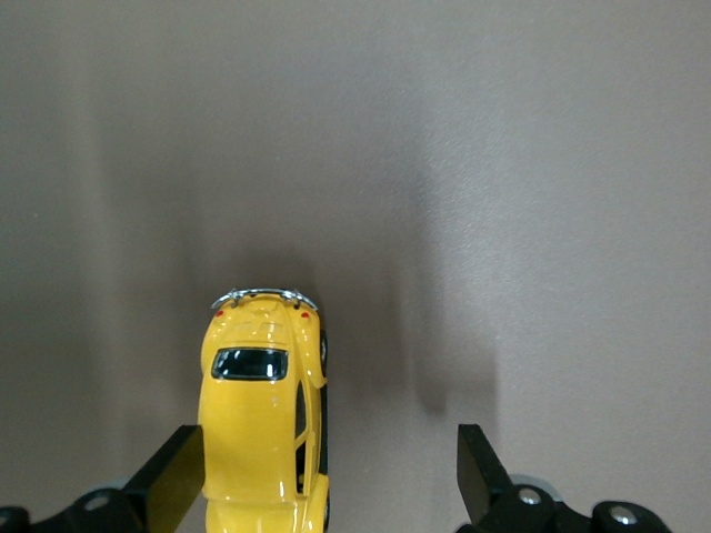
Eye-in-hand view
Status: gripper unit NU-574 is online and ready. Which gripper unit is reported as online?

The gripper unit reported as online is NU-574.

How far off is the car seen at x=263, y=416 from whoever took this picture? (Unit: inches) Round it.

6 inches

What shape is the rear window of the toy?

It is roughly a rectangle with rounded corners.

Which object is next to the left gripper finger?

A yellow toy car is right next to the left gripper finger.

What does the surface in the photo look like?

It is a plain, smooth grey surface with soft shadows and a slight sheen.

